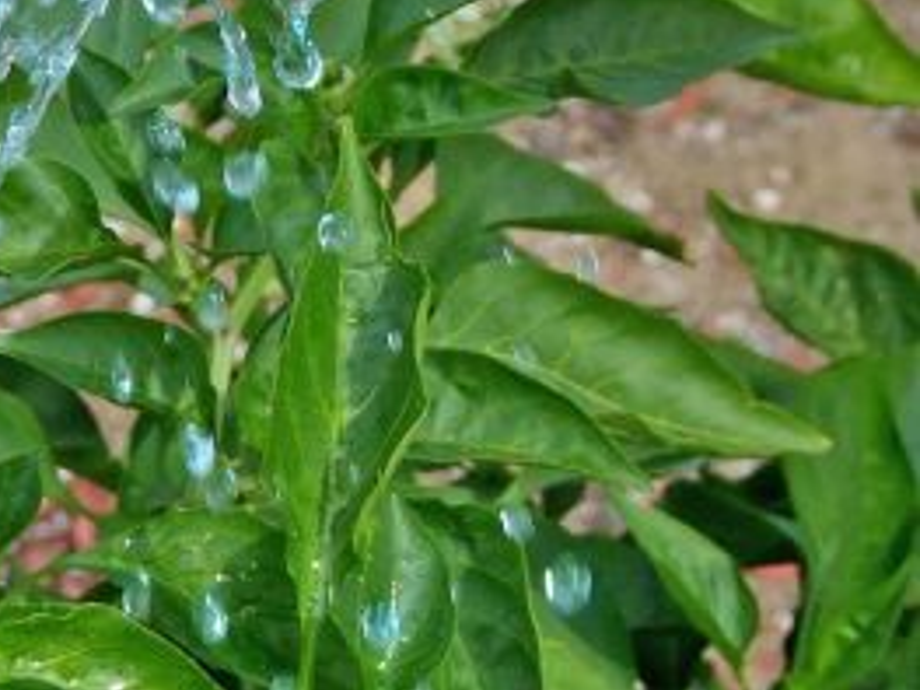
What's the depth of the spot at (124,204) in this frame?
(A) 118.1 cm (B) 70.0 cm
A
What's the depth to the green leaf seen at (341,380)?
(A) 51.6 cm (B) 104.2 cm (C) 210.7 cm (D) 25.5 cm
B
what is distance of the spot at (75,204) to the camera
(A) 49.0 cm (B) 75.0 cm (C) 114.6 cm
C
